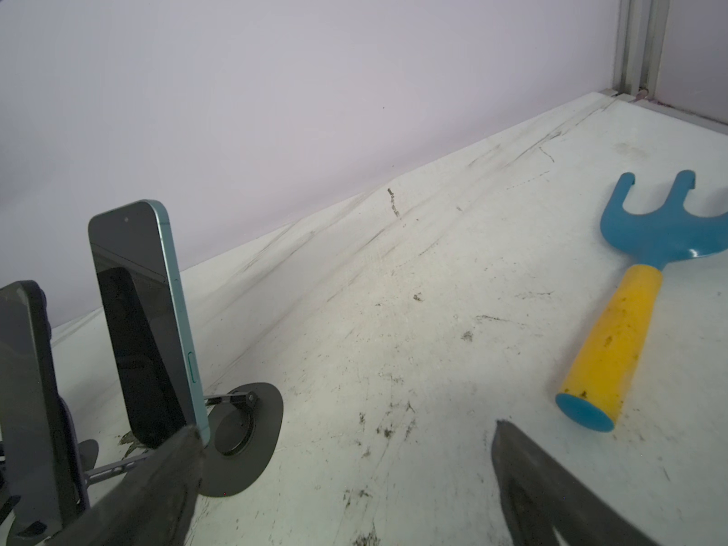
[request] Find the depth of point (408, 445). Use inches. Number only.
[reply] 7.8
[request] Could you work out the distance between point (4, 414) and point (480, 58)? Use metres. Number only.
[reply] 0.559
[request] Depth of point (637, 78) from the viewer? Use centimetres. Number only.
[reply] 40.6
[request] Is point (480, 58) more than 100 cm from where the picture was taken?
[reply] no
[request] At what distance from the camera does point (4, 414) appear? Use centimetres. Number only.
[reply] 19.0
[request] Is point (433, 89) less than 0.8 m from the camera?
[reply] yes
